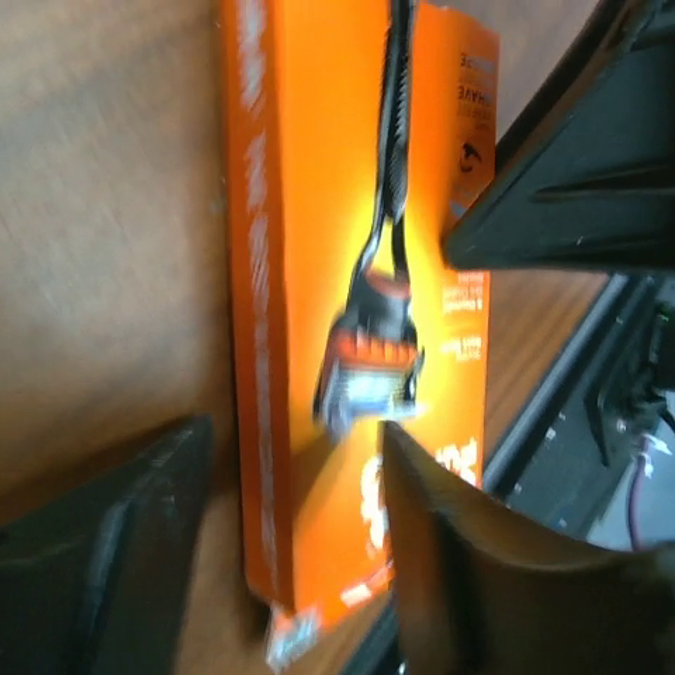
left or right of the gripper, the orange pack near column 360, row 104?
right
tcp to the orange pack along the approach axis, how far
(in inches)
2.5
